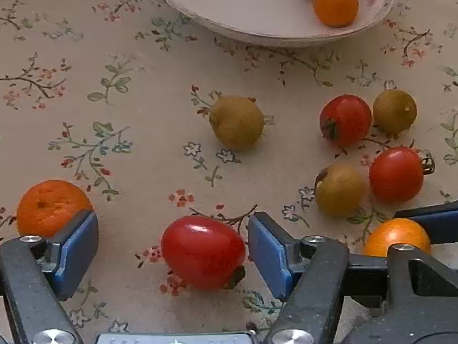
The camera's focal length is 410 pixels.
Suppose the robot picks up the red tomato at pixel 202,248, then the smaller orange fruit at pixel 48,204. Which way does its hand move between the picks, left or right?
=> left
In the camera's image, would moving the red tomato at pixel 202,248 straight to the right head it toward the smaller orange fruit at pixel 48,204?
=> no
